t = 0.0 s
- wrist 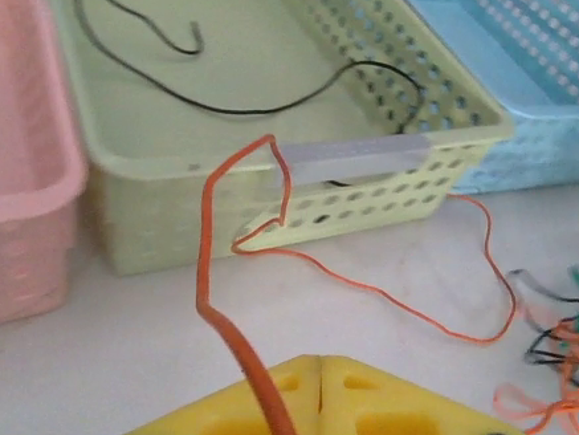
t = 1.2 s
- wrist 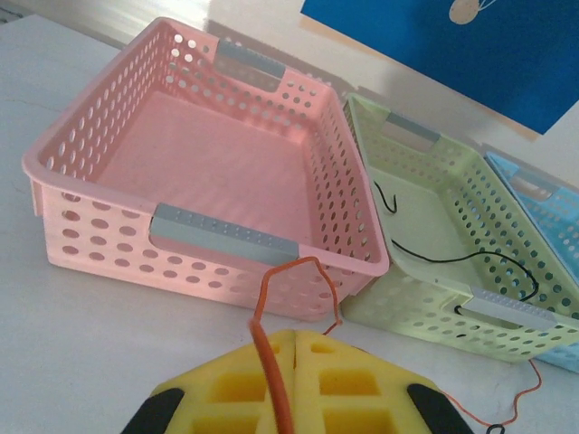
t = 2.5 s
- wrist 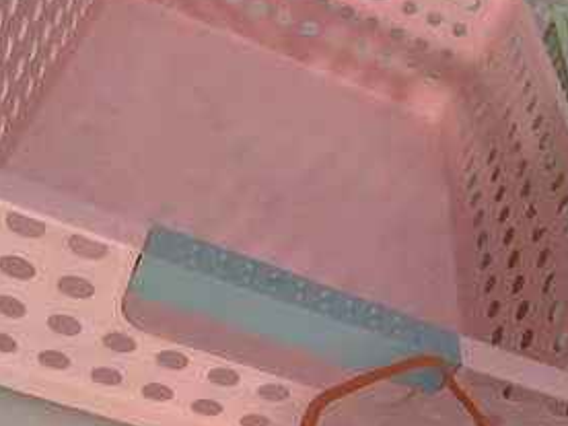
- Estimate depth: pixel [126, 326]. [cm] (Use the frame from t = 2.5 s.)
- 20.7 cm
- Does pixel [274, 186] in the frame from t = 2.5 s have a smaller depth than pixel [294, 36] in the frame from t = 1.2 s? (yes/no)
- Yes
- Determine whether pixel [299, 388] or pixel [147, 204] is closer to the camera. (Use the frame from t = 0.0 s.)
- Pixel [299, 388]
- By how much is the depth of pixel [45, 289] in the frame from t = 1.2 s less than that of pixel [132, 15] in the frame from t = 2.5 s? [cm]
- 21.2 cm
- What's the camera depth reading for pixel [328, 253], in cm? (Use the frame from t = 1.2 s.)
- 20.9 cm
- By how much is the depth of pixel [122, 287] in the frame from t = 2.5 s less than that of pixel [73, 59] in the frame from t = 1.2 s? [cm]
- 20.1 cm
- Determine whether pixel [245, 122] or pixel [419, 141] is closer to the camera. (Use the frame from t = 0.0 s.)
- Pixel [419, 141]
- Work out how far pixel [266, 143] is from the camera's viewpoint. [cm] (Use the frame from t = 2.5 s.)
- 38.0 cm
